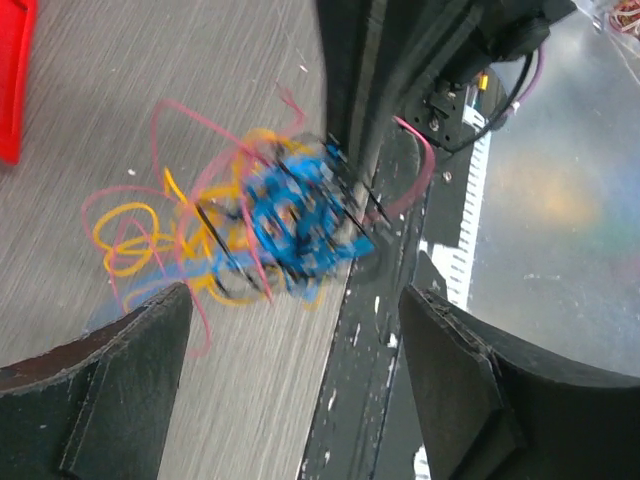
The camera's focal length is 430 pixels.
distance from camera to the spot at (502, 210)? About 47.3 cm
depth from camera for the spot at (468, 275) About 42.9 cm
Between the spot at (552, 331) and the spot at (468, 275), what's the distance? About 12.4 cm
Depth estimate for the spot at (630, 100), please. About 65.1 cm
Tell me the distance from the camera to the spot at (214, 409). About 30.0 cm
is the camera less than 7 cm away from the spot at (466, 406) No
